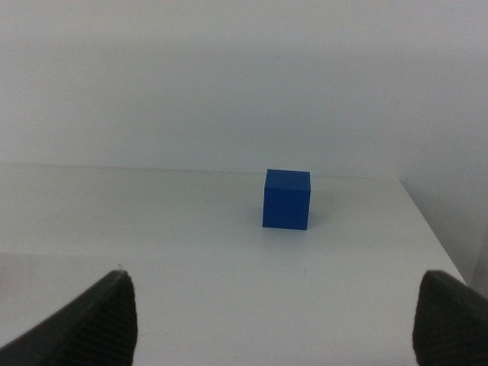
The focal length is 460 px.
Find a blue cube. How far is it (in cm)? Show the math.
Pixel: (287, 191)
Edge pixels: (284, 228), (288, 171)
Span in the image = sqrt((288 - 284)^2 + (228 - 171)^2) = 57 px
True span: about 6.6 cm
Depth = focal length * true span / span in the image = 460 * 6.6 / 57 = 53.3 cm
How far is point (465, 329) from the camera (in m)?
0.094
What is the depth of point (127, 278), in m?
0.112
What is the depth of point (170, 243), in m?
0.484
